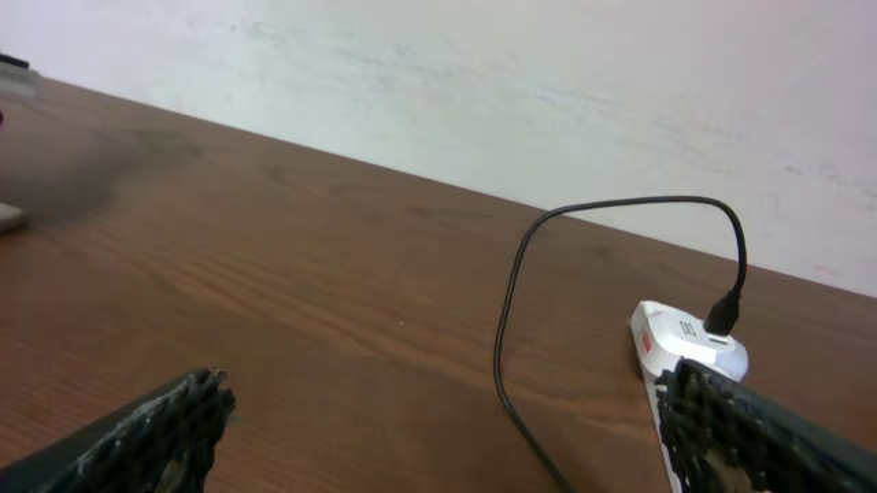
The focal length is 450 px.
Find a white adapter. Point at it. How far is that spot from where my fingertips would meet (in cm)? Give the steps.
Where the fingertips would meet: at (433, 407), depth ≈ 9.5 cm
White adapter: at (672, 336), depth ≈ 32.2 cm
Ahead = object depth − fingertip depth = 32.2 − 9.5 = 22.7 cm
Right of the fingertips ≈ 17.4 cm
Down from the fingertips ≈ 3.2 cm
Straight-line distance = √(ahead² + right² + down²) = √(22.7² + 17.4² + 3.2²) = 28.8 cm
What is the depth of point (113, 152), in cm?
55.3
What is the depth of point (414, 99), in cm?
58.1
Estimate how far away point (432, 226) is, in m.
0.511
